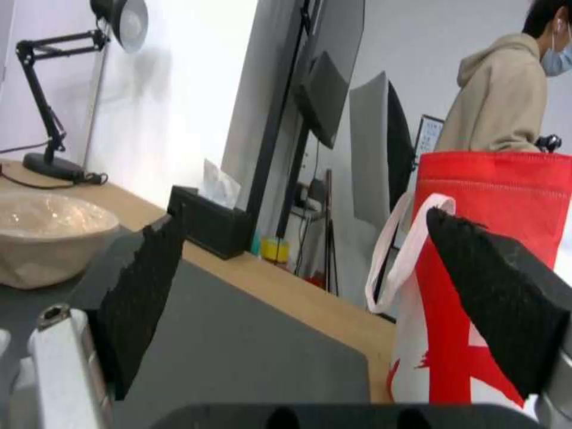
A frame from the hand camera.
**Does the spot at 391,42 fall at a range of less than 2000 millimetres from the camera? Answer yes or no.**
No

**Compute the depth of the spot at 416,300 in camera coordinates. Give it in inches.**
~12.7 inches

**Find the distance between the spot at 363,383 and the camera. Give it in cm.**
~48.6 centimetres

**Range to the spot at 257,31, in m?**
~0.955 metres

